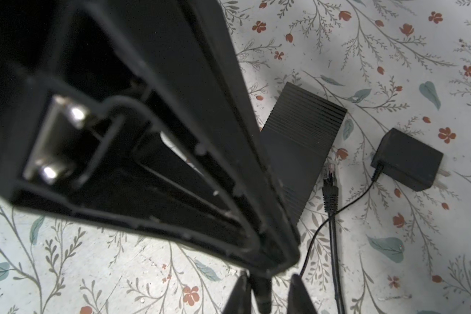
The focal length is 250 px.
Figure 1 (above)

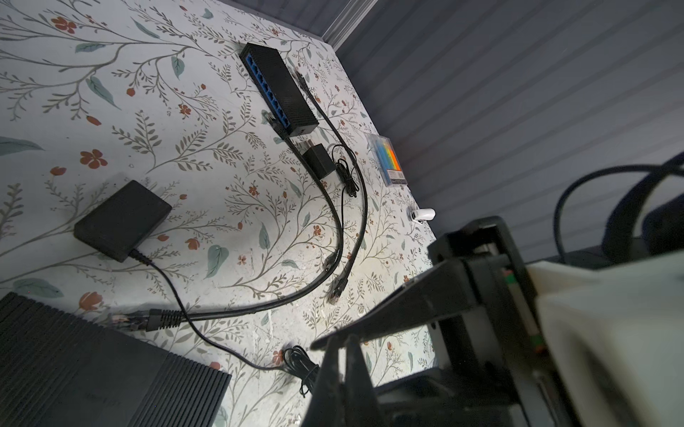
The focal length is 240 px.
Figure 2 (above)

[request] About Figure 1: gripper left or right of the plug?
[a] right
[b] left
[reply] [b]
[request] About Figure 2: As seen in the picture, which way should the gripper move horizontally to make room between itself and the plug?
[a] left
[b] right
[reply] [b]
